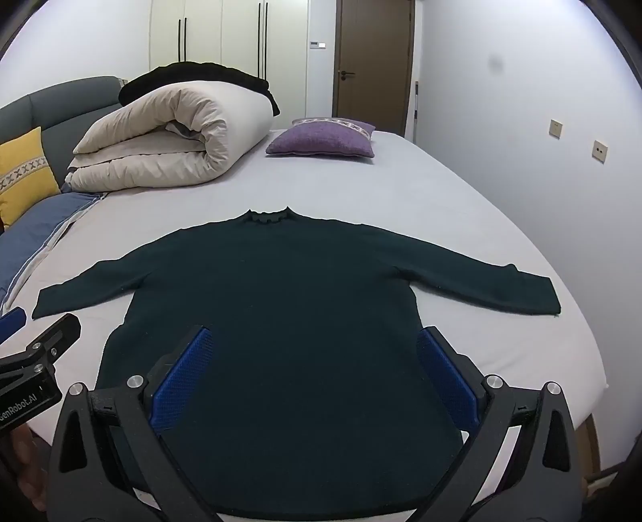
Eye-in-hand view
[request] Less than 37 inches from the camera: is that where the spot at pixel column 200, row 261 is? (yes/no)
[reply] Yes.
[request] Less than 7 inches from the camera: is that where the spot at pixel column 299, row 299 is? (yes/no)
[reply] No.
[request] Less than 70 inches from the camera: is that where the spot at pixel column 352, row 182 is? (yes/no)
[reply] Yes.
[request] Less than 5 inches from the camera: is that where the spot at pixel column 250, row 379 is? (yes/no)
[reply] No.
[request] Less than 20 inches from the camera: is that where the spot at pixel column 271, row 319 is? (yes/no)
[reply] Yes.
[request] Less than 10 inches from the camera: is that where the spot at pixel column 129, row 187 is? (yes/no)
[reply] No.
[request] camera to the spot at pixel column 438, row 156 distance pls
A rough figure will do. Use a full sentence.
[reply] The estimated depth of the spot at pixel column 438, row 156 from the camera is 78 inches.
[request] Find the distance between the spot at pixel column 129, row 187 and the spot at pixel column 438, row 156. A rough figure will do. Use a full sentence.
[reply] A straight line from the spot at pixel column 129, row 187 to the spot at pixel column 438, row 156 would be 92 inches long.
